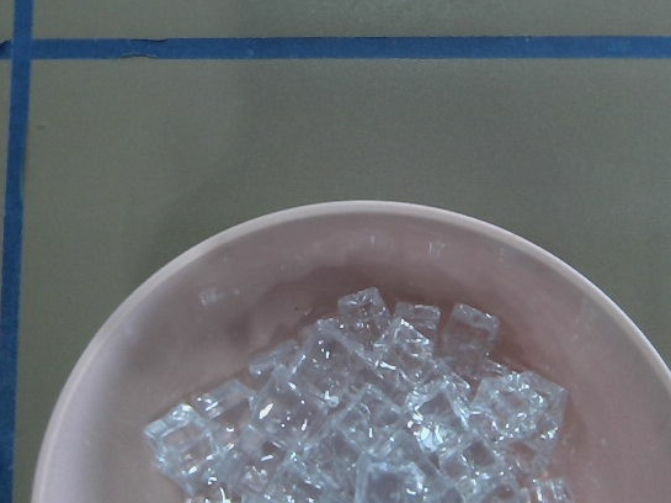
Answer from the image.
**When the ice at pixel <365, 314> is moved to the pink bowl at pixel <235, 294>, does it go right or left in the photo?**
left

**Check this for me: is the ice narrower than 3 cm?**
yes

